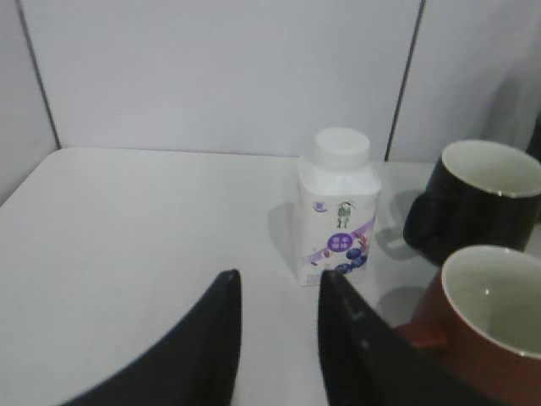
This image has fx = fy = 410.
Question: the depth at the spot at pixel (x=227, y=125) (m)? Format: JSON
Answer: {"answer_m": 0.48}

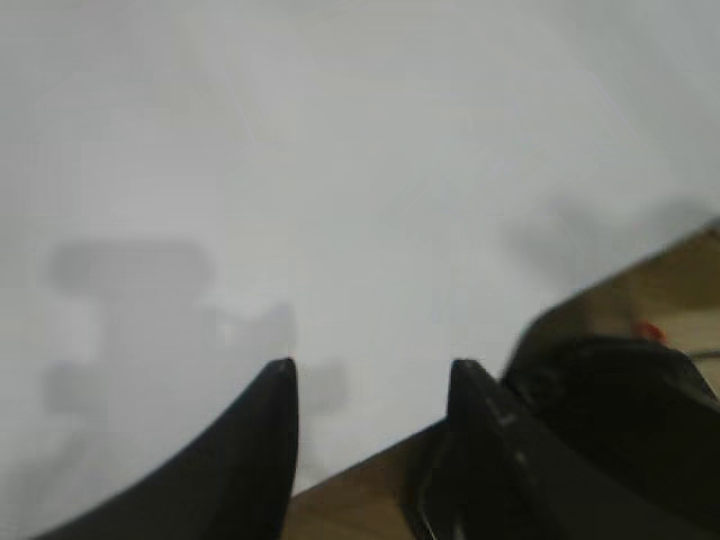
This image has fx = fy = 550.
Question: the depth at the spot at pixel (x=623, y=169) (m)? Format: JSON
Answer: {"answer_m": 0.32}

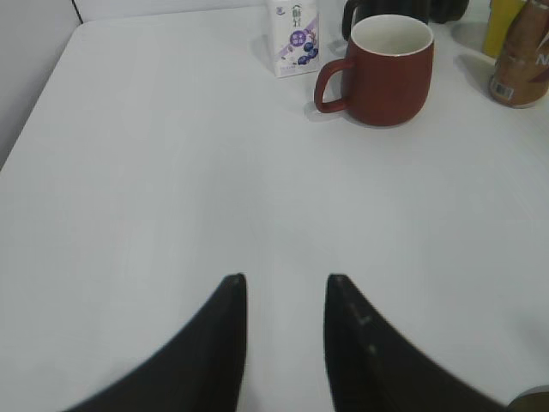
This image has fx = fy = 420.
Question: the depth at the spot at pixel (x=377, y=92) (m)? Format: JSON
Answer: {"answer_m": 0.41}

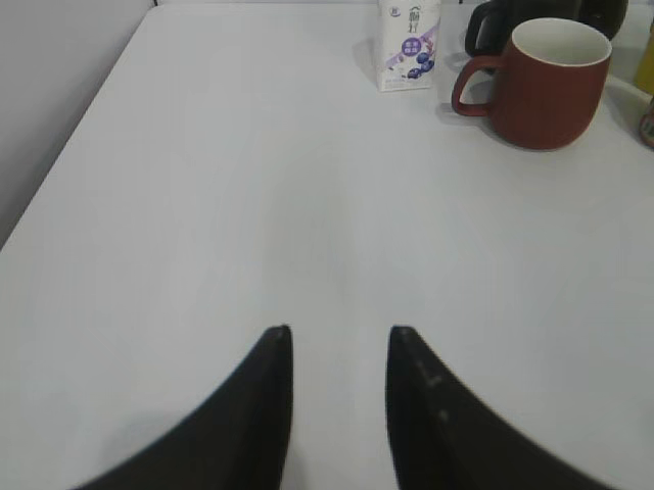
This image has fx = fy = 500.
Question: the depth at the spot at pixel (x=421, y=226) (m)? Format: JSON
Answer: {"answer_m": 0.38}

